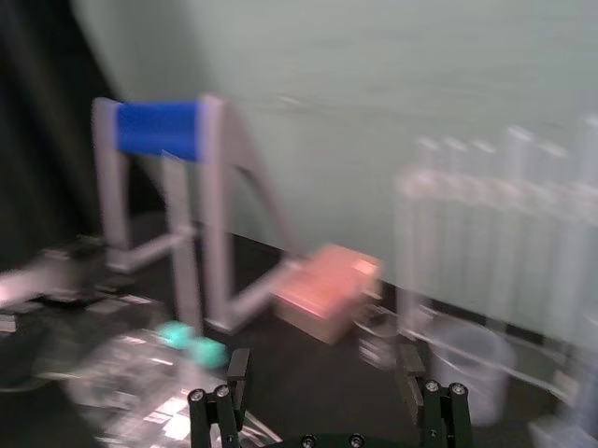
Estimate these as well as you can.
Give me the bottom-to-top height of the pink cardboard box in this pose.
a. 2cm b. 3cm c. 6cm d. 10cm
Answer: c. 6cm
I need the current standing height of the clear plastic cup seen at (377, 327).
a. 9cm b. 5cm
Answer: b. 5cm
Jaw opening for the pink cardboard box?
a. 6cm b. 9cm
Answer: b. 9cm
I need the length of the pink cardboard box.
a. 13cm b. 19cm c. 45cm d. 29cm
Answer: a. 13cm
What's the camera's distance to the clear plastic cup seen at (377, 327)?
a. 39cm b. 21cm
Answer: a. 39cm
